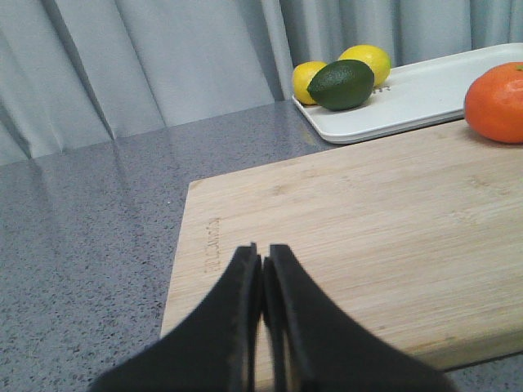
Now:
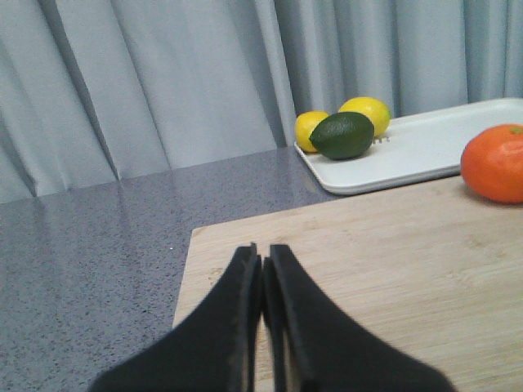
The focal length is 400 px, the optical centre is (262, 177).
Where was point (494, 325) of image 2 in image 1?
[499, 259]
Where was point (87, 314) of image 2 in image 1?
[86, 267]
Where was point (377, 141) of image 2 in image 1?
[378, 91]
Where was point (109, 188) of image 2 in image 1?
[104, 147]
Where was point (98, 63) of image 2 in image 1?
[84, 16]
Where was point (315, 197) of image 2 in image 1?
[314, 147]
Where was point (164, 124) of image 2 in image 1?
[157, 80]
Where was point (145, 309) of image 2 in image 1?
[144, 261]
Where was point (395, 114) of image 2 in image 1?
[396, 63]
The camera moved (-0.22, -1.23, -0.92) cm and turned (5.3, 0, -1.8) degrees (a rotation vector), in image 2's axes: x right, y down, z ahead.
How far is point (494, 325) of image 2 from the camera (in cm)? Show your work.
In image 1: (499, 259)
Lens distortion: small
Without the rotation = (499, 259) rotated by (-5.3, 0, 1.8) degrees = (501, 306)
Parallax in y = 306 - 325 = -19 px
Pixels from centre = 306 - 177 = 129 px
Depth = (focal length × move down - pixels from centre × move ahead) / parallax = (400 × (-1.23) - 129 × (-0.92)) / (-19) = (-492 - (-118.68)) / (-19) = -373.32 / (-19) = 19.6 cm
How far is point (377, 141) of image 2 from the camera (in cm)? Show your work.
In image 1: (378, 91)
Lens distortion: small
Without the rotation = (378, 91) rotated by (-5.3, 0, 1.8) degrees = (378, 133)
Parallax in y = 133 - 141 = -8 px, too small to triangulate
Depth ≈ 61.2 cm
